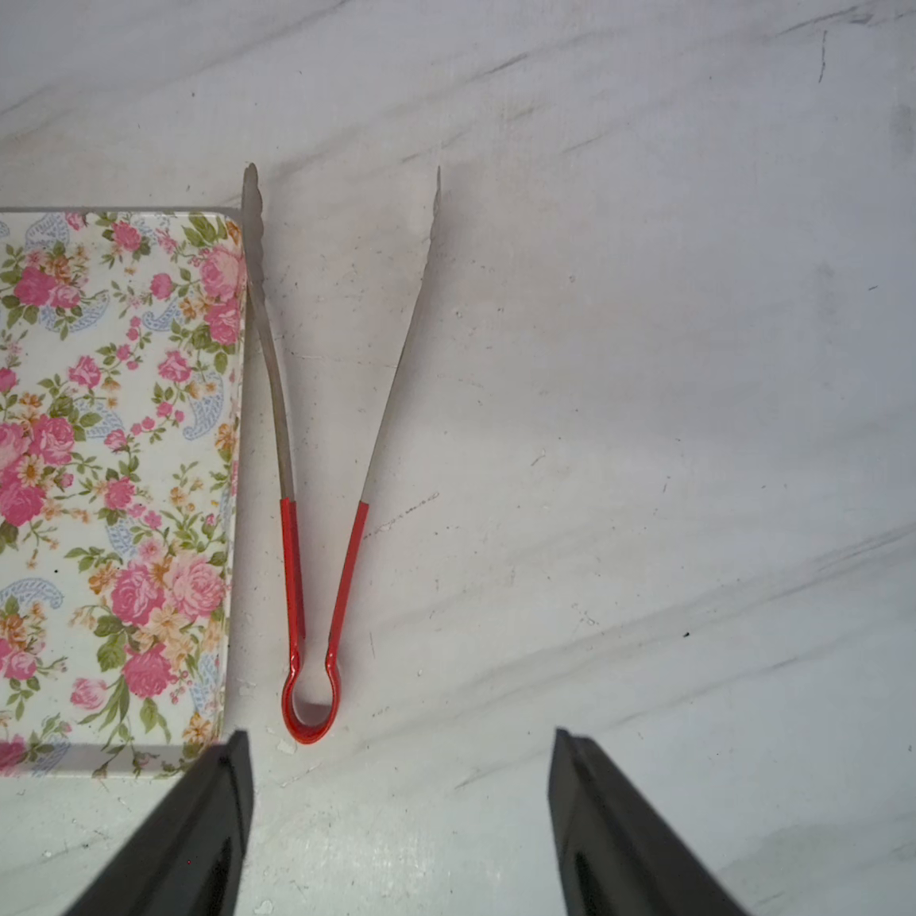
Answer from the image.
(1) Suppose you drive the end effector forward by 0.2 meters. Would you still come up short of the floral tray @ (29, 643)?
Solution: nope
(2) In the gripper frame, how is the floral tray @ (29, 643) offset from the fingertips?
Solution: left 0.206 meters, down 0.128 meters and forward 0.162 meters
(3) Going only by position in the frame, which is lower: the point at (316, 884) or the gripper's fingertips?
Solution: the point at (316, 884)
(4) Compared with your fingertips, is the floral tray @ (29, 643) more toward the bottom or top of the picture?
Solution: top
